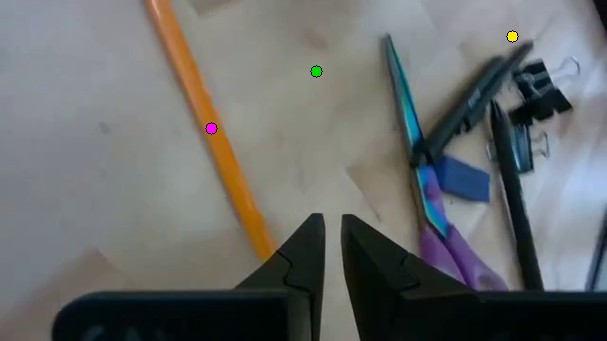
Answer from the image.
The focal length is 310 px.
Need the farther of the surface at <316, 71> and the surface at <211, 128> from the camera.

surface at <316, 71>

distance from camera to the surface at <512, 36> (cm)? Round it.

25

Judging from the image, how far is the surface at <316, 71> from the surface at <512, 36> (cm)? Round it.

20

